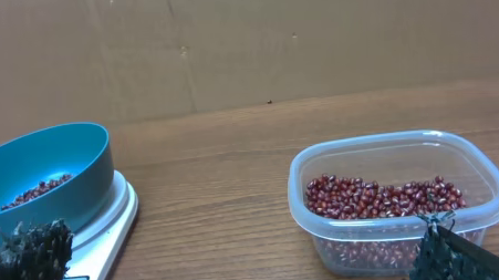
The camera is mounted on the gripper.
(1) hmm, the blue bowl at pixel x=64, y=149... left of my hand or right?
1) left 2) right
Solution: 1)
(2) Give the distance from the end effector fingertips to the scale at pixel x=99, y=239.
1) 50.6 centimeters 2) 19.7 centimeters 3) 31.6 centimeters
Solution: 3)
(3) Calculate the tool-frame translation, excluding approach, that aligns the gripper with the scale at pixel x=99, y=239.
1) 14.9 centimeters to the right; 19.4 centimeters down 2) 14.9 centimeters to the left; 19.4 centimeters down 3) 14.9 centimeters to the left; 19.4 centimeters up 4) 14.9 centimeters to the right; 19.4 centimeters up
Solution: 2)
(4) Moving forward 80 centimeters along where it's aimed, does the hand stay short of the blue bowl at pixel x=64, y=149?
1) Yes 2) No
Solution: 2)
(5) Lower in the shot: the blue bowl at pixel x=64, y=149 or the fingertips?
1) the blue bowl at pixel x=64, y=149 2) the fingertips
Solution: 2)
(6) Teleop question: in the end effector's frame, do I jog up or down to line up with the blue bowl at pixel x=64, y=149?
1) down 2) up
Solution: 1)
